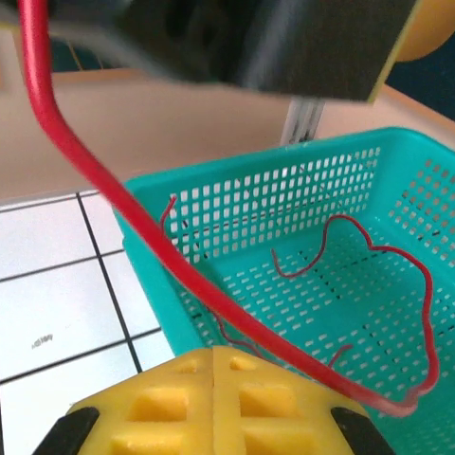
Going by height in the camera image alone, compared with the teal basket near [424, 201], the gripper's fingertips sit lower.
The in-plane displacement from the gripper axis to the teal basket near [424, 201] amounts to 0.23 metres right and 0.08 metres down.
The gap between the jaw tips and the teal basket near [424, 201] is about 0.40 metres.
